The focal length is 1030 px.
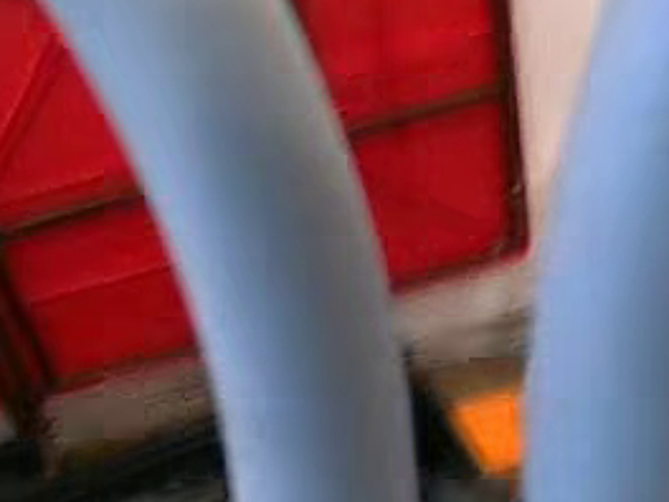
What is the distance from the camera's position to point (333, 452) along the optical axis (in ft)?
0.20

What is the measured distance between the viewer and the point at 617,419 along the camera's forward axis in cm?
6.6

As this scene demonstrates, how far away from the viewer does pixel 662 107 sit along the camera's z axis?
0.226ft

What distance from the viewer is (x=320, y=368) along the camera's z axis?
0.06m

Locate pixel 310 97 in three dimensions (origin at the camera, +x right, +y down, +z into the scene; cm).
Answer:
(-0.1, -0.8, 5.8)

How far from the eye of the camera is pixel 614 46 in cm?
7.2

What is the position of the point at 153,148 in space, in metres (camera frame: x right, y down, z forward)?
(-0.010, -0.006, 0.057)

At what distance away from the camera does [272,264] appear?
0.187 feet

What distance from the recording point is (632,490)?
64 millimetres

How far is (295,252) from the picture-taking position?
57mm

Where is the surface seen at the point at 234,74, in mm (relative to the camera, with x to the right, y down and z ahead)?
(-5, -9, 55)

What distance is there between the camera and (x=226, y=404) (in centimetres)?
6.3
